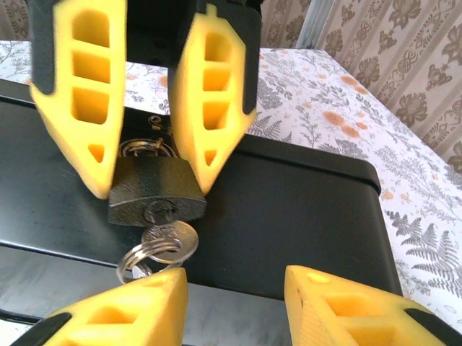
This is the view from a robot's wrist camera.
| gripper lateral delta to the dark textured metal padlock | Left: 2.6 cm. |
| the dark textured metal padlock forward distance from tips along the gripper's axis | 1.1 cm. |
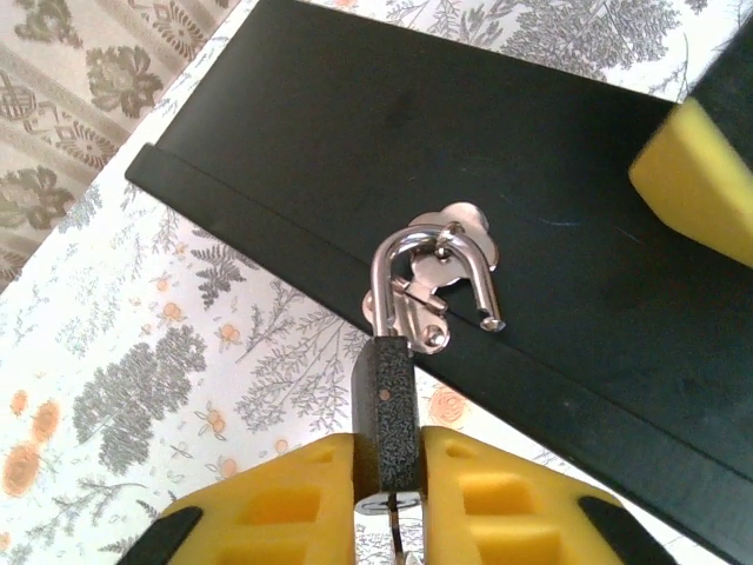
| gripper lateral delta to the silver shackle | Right: 0.8 cm. |
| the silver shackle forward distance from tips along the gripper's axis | 3.1 cm. |
